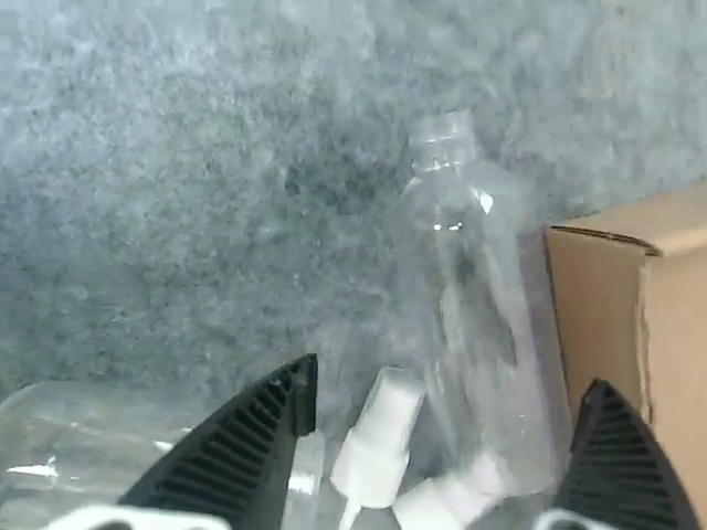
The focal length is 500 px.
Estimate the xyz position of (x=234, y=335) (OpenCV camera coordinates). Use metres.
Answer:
(-0.043, 0.023, 0.164)

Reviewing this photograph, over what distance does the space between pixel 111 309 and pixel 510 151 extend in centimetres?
13.8

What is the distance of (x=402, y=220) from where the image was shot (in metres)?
0.16

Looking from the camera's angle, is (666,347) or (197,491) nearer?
(197,491)

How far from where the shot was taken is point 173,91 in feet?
0.49

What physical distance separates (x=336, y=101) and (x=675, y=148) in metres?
0.12

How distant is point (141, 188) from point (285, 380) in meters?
0.08

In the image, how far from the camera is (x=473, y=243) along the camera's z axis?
162mm

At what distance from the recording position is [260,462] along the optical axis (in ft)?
0.30

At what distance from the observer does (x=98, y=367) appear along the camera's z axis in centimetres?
16.0

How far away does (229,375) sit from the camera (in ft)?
0.54

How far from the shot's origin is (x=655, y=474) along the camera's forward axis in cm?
8.6

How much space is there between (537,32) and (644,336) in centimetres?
9.9

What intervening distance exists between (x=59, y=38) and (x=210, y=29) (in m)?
0.04

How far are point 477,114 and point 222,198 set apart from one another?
86mm

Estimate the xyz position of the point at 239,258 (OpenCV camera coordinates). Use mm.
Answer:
(-40, -2, 160)

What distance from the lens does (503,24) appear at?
158mm

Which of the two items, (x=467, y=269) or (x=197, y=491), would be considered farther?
(x=467, y=269)

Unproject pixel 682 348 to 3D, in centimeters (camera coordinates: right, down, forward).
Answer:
(12.0, 3.1, 18.9)

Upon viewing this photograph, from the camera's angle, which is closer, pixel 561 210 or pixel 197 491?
pixel 197 491

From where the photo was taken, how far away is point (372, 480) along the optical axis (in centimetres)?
16.6
